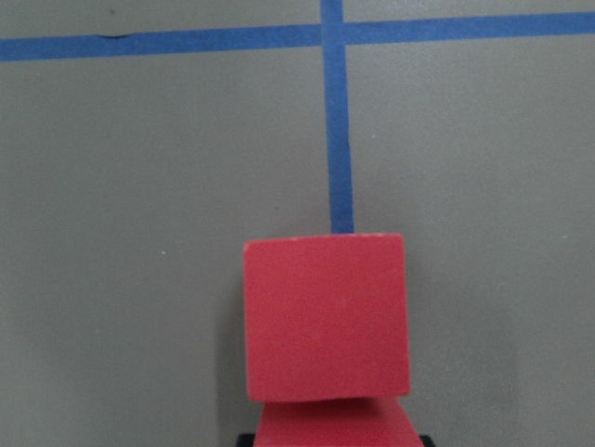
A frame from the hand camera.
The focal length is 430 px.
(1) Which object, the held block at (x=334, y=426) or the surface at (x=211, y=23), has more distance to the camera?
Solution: The surface at (x=211, y=23).
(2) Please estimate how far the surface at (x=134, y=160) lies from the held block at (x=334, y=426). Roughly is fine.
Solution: 13 centimeters.
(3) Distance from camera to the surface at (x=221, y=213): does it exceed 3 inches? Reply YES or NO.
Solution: YES.
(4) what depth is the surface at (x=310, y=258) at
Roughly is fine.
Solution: 13 centimeters.
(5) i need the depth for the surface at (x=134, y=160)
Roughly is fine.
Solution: 19 centimeters.
